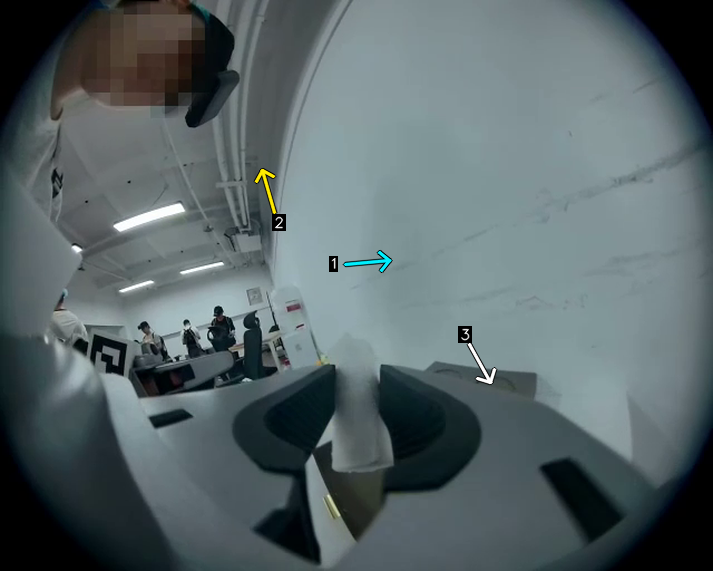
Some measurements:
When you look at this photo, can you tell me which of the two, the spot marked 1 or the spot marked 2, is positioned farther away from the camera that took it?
The spot marked 2.

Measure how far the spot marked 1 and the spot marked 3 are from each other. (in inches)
14.1 inches.

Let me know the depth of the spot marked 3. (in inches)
9.1 inches.

